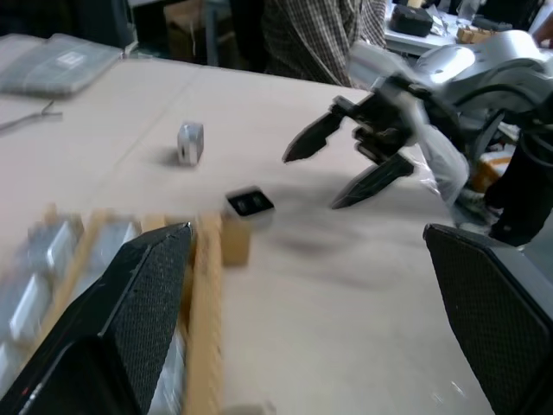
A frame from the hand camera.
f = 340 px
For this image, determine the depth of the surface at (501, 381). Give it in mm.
Approximately 68mm
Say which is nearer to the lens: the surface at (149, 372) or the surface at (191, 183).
The surface at (149, 372)
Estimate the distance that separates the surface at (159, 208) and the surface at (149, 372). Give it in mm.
Approximately 288mm
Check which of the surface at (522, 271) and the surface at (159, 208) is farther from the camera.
The surface at (159, 208)
